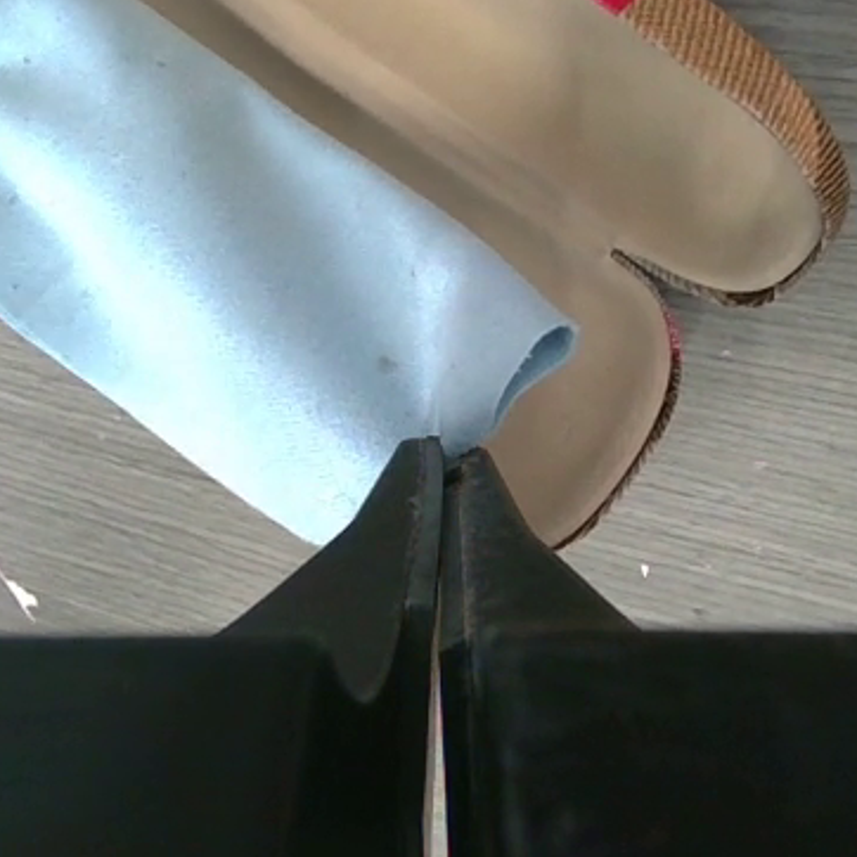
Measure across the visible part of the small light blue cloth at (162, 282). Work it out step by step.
True span ≈ 5.5 cm
Endpoints: (90, 381), (288, 112)
Span in pixels = sqrt((288 - 90)^2 + (381 - 112)^2) = 334 px
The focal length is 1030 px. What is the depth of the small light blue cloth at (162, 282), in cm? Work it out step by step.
Distance = focal length * true span / span in pixels = 1030 * 5.5 / 334 = 17.0 cm
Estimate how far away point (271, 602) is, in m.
0.089
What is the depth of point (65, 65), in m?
0.172
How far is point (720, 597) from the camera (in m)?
0.211
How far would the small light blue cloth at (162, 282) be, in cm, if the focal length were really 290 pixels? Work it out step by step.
Distance = focal length * true span / span in pixels = 290 * 5.5 / 334 = 4.8 cm
